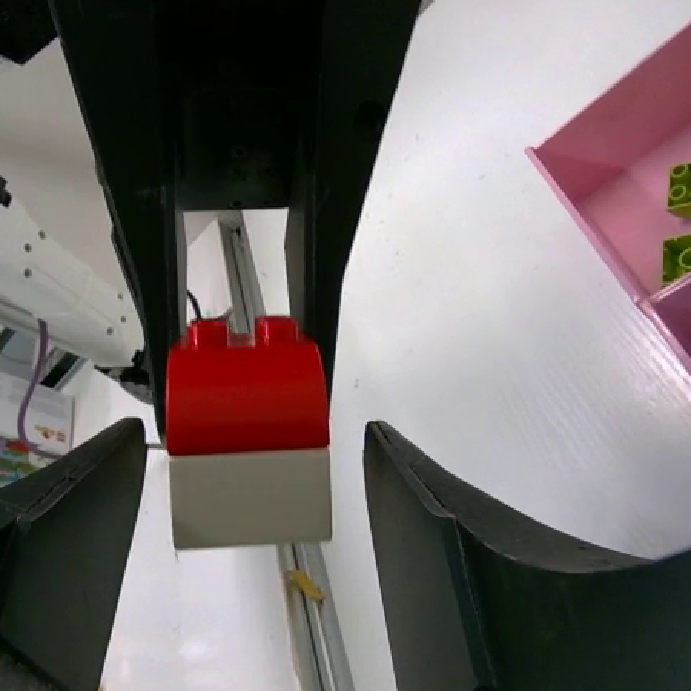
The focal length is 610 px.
Q1. Measured only along the gripper's pointing direction, how far away from the fingertips is the narrow pink bin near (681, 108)? (in cm) Digits only.
A1. 29.3

